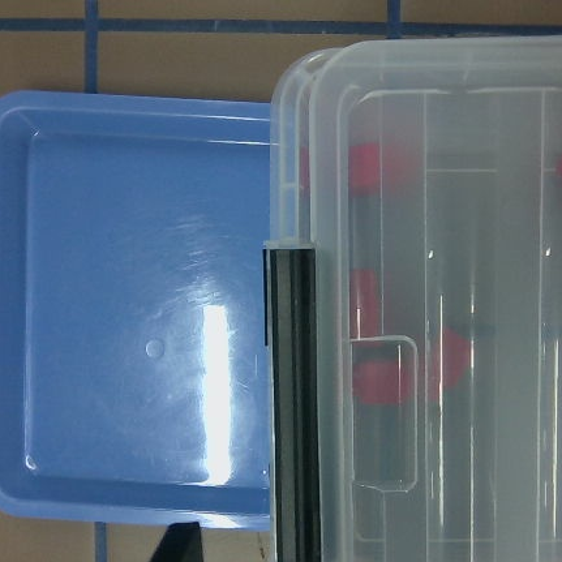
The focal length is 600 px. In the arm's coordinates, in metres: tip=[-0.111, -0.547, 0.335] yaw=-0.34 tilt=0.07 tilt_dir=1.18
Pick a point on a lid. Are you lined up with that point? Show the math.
Lid: pixel (121, 377)
Spot straight below the gripper: (353, 367)
Gap right in the picture ≈ -0.187 m
Gap up in the picture ≈ -0.004 m
Picture right, in the arm's axes = (cos(yaw), sin(yaw)) = (cos(-0.34), sin(-0.34)) = (0.943, -0.333)
Picture up, in the arm's axes = (-sin(yaw), cos(yaw)) = (0.333, 0.943)
Move = gap right × picture right + gap up × picture up = -0.187 × (0.943, -0.333) + (-0.004) × (0.333, 0.943) = (-0.178, 0.058) m
Goal = tip + move = (-0.111, -0.547) + (-0.178, 0.058) = (-0.289, -0.489) m
Distance to move = √((-0.178)² + 0.058²) = 0.187 m
Lined up (within 0.02 m)? 0.187 ≥ 0.02, so no
